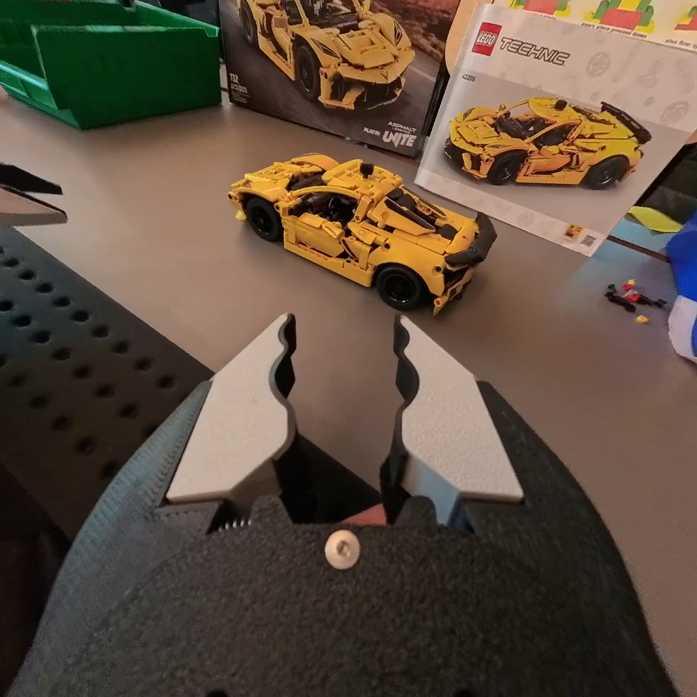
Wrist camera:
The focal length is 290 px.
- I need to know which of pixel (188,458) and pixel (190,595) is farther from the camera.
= pixel (188,458)
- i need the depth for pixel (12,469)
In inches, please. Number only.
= 5.6
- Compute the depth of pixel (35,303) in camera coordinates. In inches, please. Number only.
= 8.0
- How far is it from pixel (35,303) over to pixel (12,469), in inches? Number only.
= 4.8
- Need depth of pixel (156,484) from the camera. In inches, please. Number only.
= 2.5
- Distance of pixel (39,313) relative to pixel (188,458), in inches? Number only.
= 8.7
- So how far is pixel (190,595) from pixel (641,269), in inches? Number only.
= 21.7
